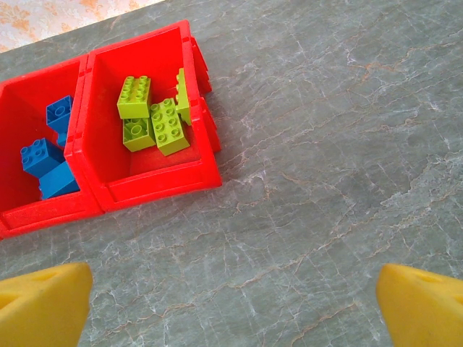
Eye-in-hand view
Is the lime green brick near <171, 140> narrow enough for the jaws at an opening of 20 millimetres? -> no
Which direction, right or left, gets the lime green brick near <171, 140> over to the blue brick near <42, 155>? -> left
